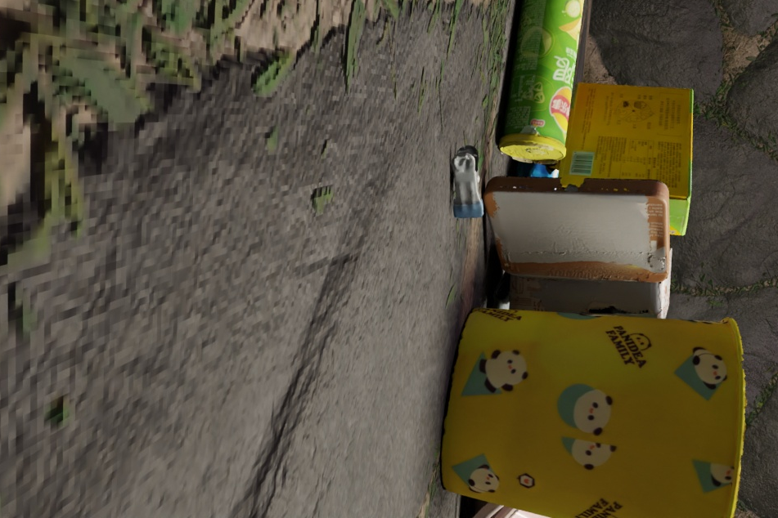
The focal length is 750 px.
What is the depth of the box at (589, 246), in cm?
80.8
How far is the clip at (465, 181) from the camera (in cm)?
57.1
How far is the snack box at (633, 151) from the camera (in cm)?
94.8
